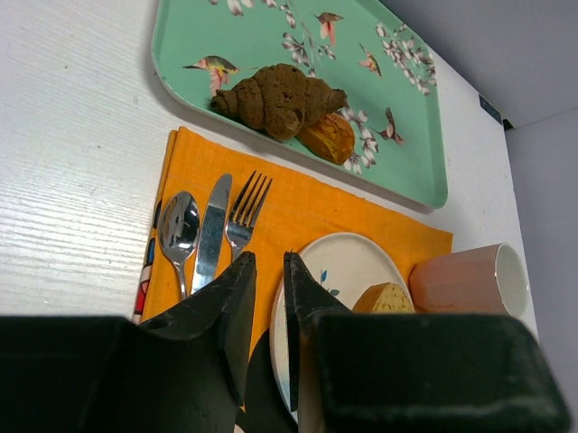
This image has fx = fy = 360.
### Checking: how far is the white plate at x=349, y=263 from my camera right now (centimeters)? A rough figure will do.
Approximately 38 cm

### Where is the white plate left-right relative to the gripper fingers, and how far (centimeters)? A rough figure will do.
Right: 8 cm

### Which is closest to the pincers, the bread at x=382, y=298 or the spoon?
The spoon

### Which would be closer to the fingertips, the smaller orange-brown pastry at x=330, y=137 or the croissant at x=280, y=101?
The croissant

